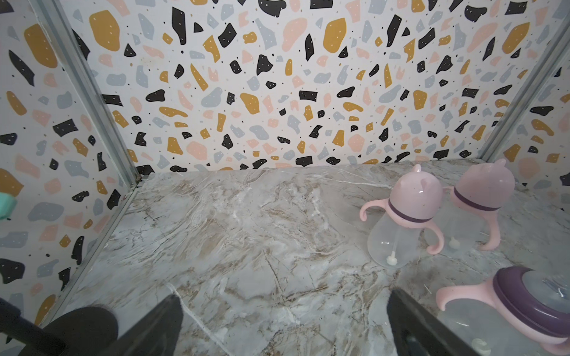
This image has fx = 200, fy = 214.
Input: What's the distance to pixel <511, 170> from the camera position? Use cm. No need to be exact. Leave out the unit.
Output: 70
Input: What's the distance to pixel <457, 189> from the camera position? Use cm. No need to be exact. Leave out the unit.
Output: 37
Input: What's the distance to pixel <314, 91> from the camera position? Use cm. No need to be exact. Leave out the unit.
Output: 57
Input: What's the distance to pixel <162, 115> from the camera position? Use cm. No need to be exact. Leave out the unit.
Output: 54
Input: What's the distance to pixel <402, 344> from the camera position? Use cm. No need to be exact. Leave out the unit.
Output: 8
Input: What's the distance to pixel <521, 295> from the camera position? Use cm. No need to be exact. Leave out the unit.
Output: 21
